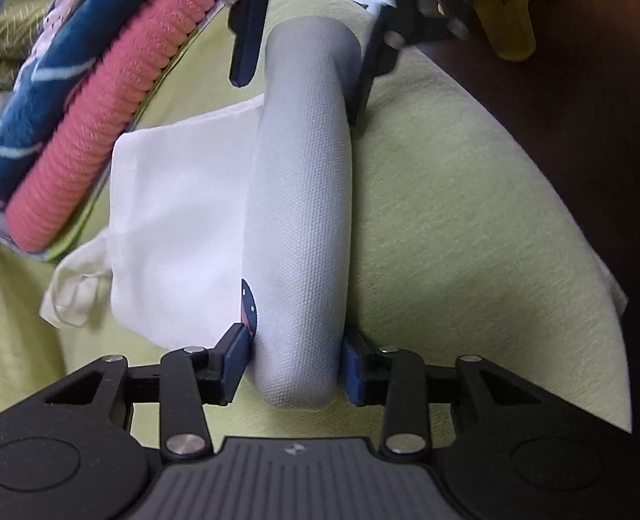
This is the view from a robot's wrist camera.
Say the depth of the spot at pixel (182, 53). Measure in m. Digits only.
=> 0.374
I need to know which of the spot at pixel (350, 280) and the spot at pixel (282, 300) is farther from the camera.
=> spot at pixel (350, 280)
Is the gap between the camera and the green cover @ (447, 221) smaller than 0.3 m? Return a boolean.
=> true
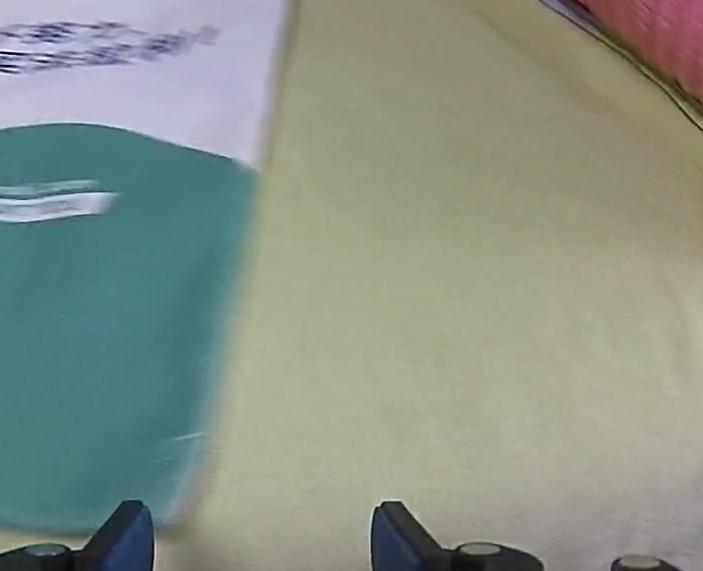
Say the depth of the pale green sheet @ (476, 320). Measure in m. Digits only.
=> 0.251
I need to know which of the spot at pixel (189, 180) and the spot at pixel (81, 389) is farther from the camera.
=> spot at pixel (189, 180)
Is the gap between the camera and the spot at pixel (386, 157) smaller than 0.2 m? Return a boolean.
=> false
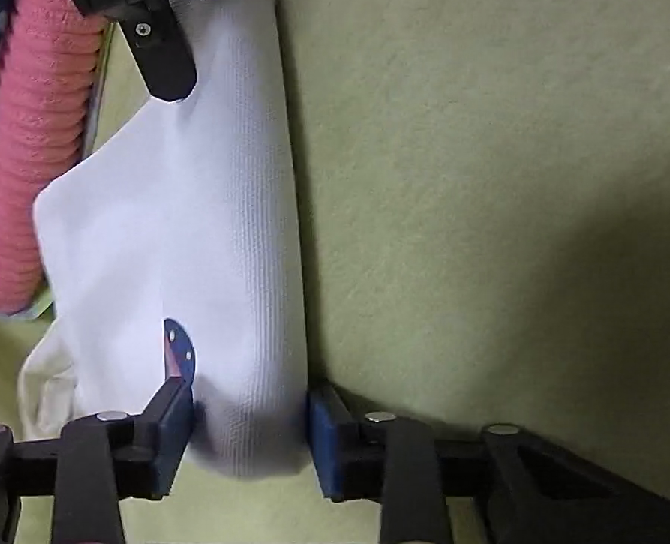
Say the depth of the spot at pixel (100, 55). Measure in m. Digits only.
=> 0.412
I need to know which of the bag @ (195, 223) and the spot at pixel (479, 300) is farther from the camera.
=> bag @ (195, 223)
Is the gap between the camera and the spot at pixel (630, 285) smaller than 0.16 m? Return a boolean.
=> true
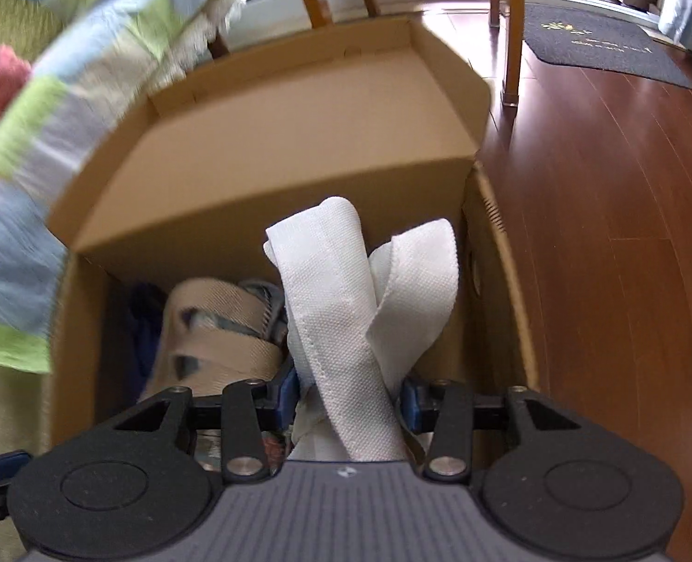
Say the depth of the spot at pixel (235, 277). Measure in m. Digits only.
=> 0.272
I need to know which of the white bag @ (355, 318) and the wood floor @ (609, 218) is farther from the camera.
=> wood floor
Is the gap between the camera and the spot at pixel (258, 160) smaller than 0.1 m? Return a boolean.
=> false
